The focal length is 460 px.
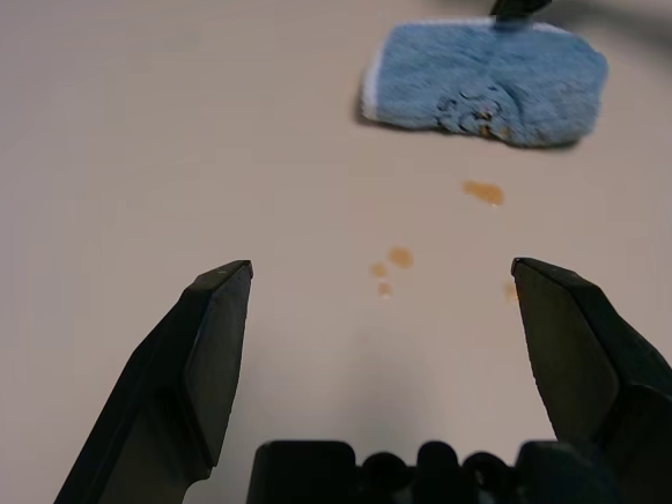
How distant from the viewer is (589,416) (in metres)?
0.081

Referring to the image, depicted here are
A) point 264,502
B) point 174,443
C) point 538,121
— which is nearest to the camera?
point 264,502

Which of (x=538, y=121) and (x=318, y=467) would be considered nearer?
(x=318, y=467)

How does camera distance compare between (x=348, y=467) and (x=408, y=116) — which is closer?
(x=348, y=467)

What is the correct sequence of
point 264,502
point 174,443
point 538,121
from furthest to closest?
point 538,121, point 174,443, point 264,502

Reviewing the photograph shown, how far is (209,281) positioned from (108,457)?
0.045 m

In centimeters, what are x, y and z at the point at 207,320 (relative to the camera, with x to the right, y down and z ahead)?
(-2.6, 1.4, 9.2)

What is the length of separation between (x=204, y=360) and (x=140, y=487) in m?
0.024

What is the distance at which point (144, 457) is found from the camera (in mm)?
73

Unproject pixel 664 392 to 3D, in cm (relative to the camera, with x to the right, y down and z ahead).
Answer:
(5.2, 2.2, 7.0)

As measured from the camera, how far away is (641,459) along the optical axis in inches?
2.87

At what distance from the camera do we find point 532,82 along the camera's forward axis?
12.82 inches

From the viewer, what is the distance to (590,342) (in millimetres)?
83

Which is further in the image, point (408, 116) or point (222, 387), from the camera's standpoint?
point (408, 116)

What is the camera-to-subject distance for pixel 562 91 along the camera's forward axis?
0.318 meters

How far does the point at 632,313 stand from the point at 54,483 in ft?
0.914

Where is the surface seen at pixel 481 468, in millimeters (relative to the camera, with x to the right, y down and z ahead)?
(19, 28, 59)

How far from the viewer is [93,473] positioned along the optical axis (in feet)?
0.211

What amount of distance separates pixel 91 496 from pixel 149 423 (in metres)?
0.014

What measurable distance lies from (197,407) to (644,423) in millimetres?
76

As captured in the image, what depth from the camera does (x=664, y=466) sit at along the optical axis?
0.224 ft

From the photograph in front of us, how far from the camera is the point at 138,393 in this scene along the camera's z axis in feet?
0.247

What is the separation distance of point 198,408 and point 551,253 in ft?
0.777
